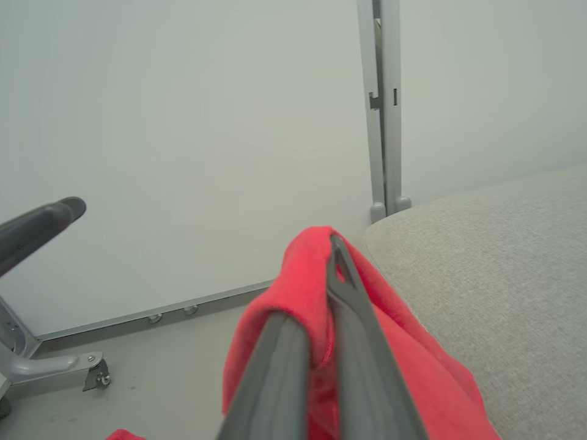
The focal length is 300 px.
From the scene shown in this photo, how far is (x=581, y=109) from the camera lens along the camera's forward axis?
702 mm

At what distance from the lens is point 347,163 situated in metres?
0.703

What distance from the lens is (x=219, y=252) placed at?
76.1cm

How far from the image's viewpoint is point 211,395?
644 mm

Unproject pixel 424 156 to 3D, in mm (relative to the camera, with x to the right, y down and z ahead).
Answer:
(323, -155, 717)

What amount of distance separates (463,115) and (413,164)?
0.525ft

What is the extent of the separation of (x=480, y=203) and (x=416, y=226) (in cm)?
10.3

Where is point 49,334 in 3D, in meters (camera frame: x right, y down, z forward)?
(-0.641, 0.302, 0.805)

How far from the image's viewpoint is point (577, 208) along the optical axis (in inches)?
13.62

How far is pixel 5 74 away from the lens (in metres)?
0.541

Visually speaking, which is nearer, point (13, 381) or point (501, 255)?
point (501, 255)

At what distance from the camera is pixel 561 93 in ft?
2.225

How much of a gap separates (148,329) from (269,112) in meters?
0.681

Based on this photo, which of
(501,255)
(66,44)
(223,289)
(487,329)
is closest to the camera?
(487,329)

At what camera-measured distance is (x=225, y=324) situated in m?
0.820

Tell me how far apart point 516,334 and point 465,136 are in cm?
59.8

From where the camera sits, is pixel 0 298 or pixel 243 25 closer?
pixel 243 25

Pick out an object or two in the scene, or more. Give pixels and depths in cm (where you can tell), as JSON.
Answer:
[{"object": "clothing", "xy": [294, 294]}, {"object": "seat", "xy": [532, 274], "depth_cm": 28.1}]
